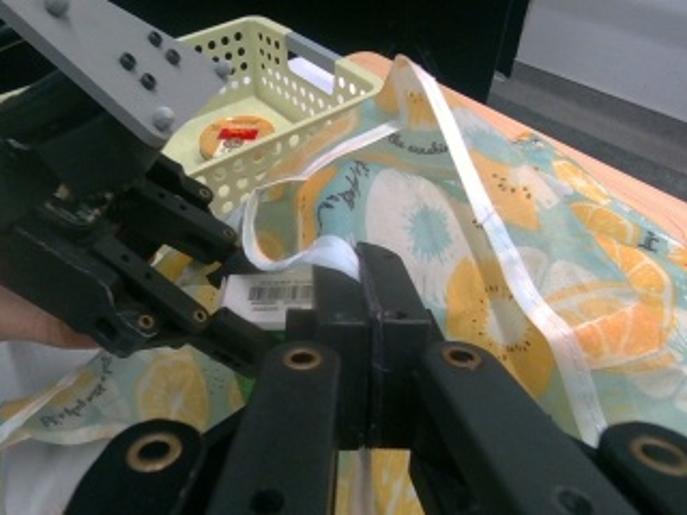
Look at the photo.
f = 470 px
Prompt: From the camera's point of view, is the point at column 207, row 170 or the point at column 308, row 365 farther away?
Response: the point at column 207, row 170

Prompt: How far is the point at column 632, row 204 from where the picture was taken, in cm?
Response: 40.1 cm

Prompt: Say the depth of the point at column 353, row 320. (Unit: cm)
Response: 8.1 cm

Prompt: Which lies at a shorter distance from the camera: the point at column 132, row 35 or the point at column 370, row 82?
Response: the point at column 132, row 35

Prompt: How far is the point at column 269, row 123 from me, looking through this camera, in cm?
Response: 43.9 cm

